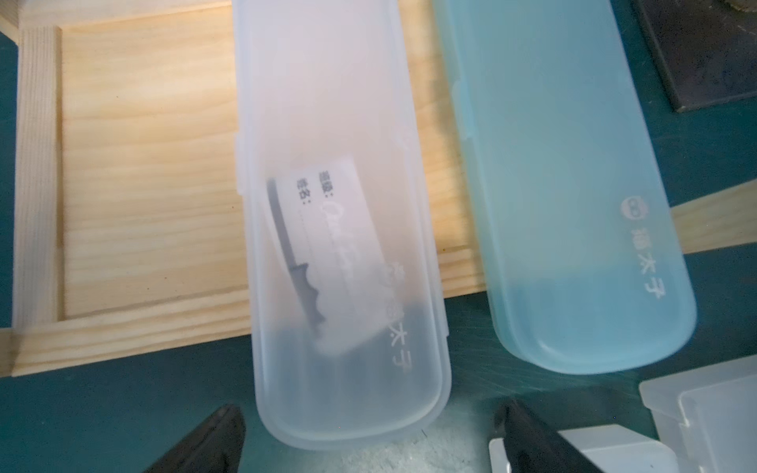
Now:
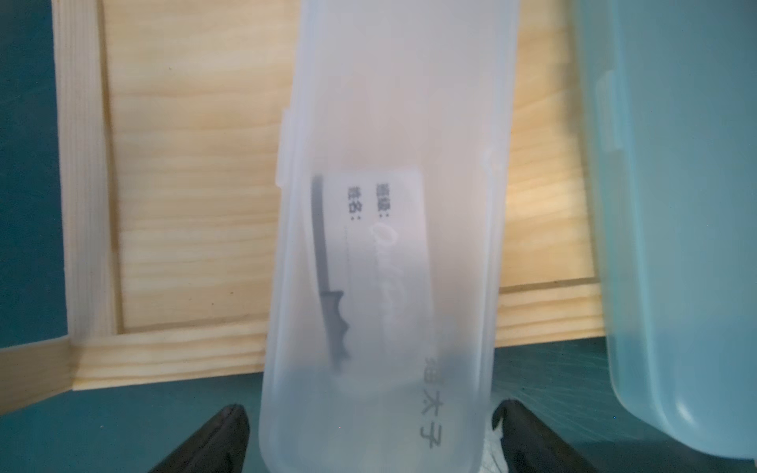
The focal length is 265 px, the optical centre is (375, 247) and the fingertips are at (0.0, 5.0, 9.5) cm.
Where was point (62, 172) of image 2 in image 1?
[17, 182]
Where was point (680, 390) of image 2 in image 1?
[537, 327]
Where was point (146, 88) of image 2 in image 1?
[95, 113]
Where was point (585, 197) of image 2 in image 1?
[461, 181]
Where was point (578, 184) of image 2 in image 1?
[455, 170]
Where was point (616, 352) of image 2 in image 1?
[493, 303]
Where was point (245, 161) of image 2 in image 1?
[182, 166]
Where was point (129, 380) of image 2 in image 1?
[67, 362]
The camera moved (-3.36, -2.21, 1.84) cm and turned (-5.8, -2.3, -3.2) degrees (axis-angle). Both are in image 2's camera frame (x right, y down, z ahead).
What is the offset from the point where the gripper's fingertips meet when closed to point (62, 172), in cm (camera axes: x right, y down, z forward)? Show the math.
Match in image 1: (17, 182)
Lens distortion: small
Without the rotation = (17, 182) rotated by (5.8, 2.3, 3.2) degrees = (39, 137)
Shift in y = 137 - 172 = -35 px
Pixels from centre = 137 - 247 = -110 px
Depth = (focal length · move down - pixels from centre · move ahead) / shift = (265 · (-2.21) - (-110) · 1.84) / (-35) = (-585.65 - (-202.4)) / (-35) = -383.25 / (-35) = 10.9 cm
Right of the camera = (x - centre x) · depth / focal length = (62 - 375) · 10.9 / 265 = -12.9 cm
Down from the camera = (y - centre y) · depth / focal length = (172 - 247) · 10.9 / 265 = -3.1 cm
From the fingertips = (right, down, depth) - fingertips = (-12.9, -3.1, 10.9) - (0.0, 5.0, 9.5) = (-12.9, -8.1, 1.4) cm
Between the fingers? no
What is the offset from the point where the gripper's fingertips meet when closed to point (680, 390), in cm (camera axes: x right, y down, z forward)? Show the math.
Match in image 1: (537, 327)
Lens distortion: small
Without the rotation = (537, 327) rotated by (5.8, 2.3, 3.2) degrees = (543, 309)
Shift in x = 543 - 680 = -137 px
Pixels from centre = 543 - 375 = 168 px
Depth = (focal length · move right - pixels from centre · move ahead) / shift = (265 · (-3.36) - 168 · 1.84) / (-137) = (-890.4 - 309.12) / (-137) = -1199.52 / (-137) = 8.8 cm
Right of the camera ≈ 10.2 cm
Down from the camera ≈ 4.4 cm
From the fingertips = (right, down, depth) - fingertips = (10.2, 4.4, 8.8) - (0.0, 5.0, 9.5) = (10.2, -0.6, -0.7) cm
Between the fingers? no
